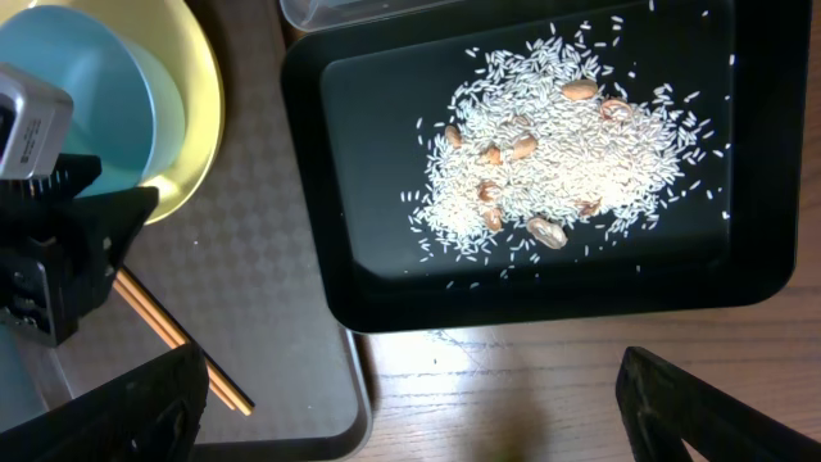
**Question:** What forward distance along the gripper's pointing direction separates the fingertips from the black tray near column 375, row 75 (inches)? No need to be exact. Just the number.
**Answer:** 8

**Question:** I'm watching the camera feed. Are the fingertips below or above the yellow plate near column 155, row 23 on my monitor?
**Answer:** below

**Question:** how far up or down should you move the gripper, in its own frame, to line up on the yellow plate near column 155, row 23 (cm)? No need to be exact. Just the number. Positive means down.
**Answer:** -8

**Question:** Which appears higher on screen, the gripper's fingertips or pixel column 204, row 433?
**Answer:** the gripper's fingertips

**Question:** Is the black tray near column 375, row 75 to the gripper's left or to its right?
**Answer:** left

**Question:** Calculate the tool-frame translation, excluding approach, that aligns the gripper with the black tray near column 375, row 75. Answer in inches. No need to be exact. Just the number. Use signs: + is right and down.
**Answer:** (-1, -2)

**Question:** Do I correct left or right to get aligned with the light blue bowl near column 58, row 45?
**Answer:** left

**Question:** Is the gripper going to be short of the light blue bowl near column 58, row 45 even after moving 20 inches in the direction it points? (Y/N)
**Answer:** N

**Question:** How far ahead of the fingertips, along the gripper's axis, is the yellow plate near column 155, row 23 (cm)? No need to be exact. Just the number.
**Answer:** 24

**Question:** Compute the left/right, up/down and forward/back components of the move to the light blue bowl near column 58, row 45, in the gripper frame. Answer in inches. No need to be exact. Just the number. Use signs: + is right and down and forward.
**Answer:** (-9, -3, 9)

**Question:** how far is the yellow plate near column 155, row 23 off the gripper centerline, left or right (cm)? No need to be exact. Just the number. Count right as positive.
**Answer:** -17

